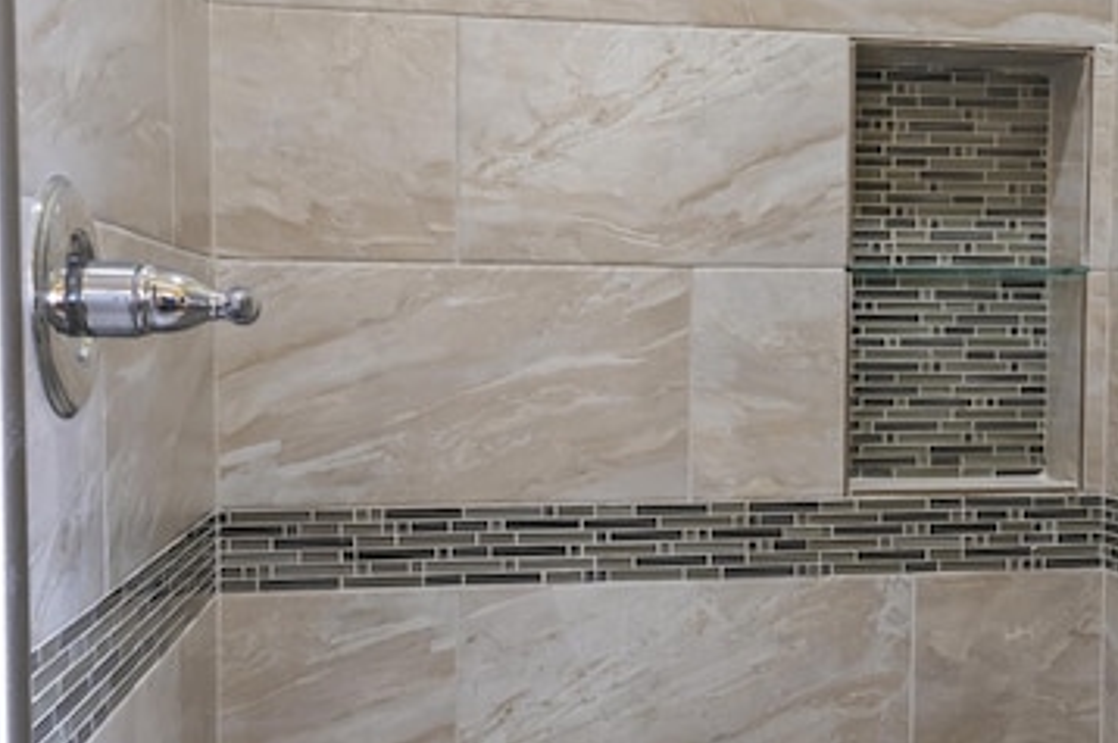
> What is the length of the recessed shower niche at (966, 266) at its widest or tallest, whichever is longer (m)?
0.49
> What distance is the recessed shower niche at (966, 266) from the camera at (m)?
1.88
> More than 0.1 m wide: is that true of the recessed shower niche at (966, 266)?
yes
